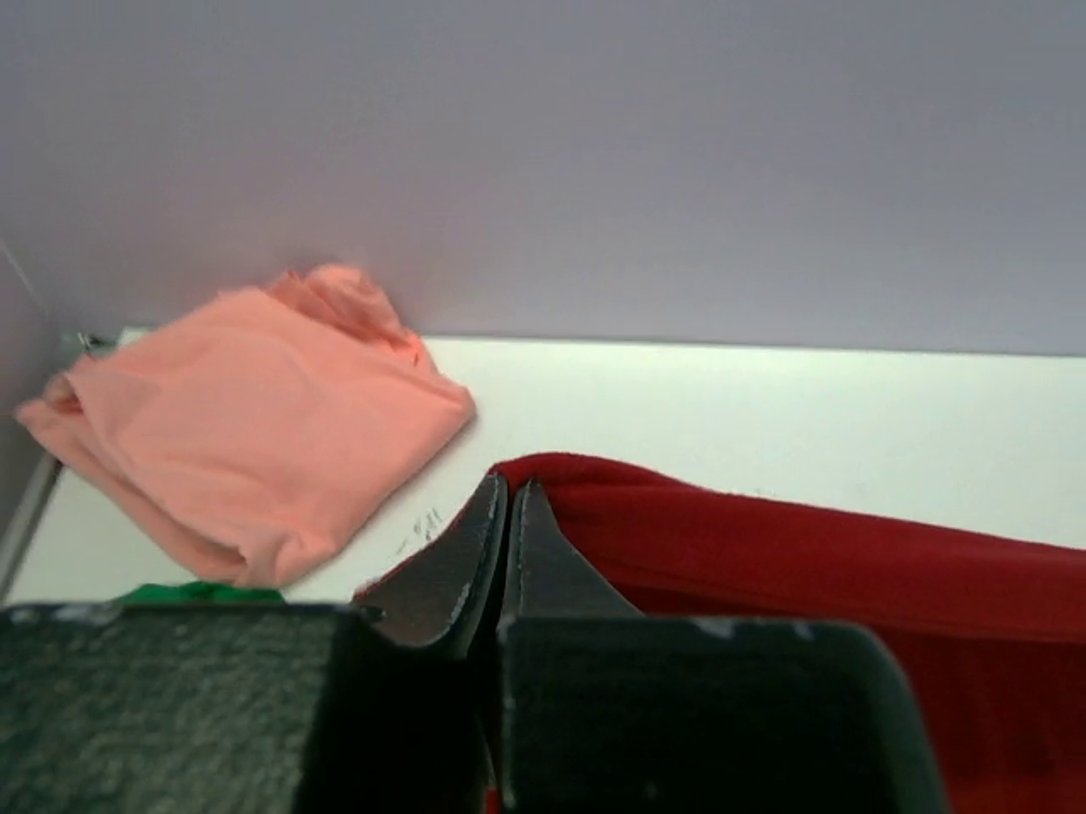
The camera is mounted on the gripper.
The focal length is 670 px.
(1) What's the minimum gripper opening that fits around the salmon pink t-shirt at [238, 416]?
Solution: 22.7cm
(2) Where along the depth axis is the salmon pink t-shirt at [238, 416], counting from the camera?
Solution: 43.1cm
